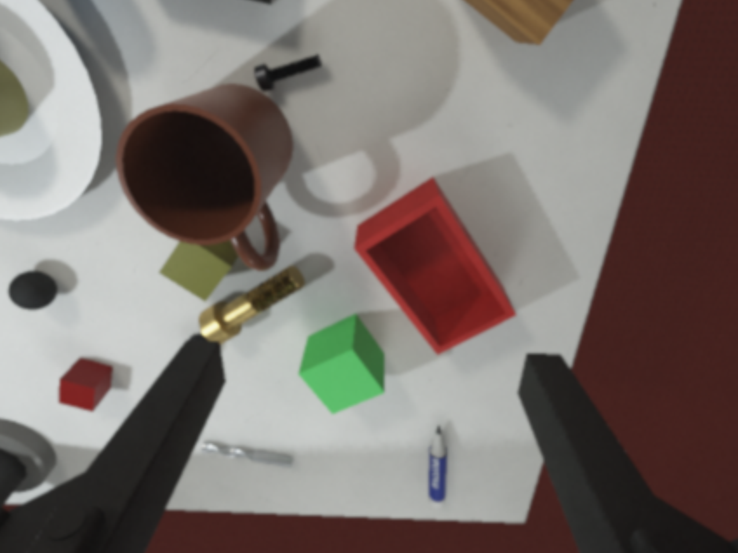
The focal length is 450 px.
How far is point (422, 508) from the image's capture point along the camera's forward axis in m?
0.487

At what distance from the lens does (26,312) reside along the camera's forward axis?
0.376 m

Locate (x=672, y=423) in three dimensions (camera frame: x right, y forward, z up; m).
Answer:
(0.981, 1.443, -0.476)

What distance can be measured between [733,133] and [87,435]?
132.8cm

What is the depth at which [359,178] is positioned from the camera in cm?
31.2

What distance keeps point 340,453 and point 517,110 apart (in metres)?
0.349

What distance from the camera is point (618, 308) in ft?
4.068

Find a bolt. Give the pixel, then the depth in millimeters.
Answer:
(284,72), 271 millimeters

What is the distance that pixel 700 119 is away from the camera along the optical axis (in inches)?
39.15

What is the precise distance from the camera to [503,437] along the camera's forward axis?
0.430 m

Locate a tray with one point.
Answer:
(432, 268)

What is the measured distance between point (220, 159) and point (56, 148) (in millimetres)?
109

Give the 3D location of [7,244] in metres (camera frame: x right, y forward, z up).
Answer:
(-0.278, 0.346, 0.025)

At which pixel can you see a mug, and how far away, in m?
[207,167], 0.307 m

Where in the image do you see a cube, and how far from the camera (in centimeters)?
(343,364), 33.1 centimeters

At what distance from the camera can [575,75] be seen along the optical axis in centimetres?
27.6

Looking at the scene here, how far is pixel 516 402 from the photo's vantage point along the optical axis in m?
0.408

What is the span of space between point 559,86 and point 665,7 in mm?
67
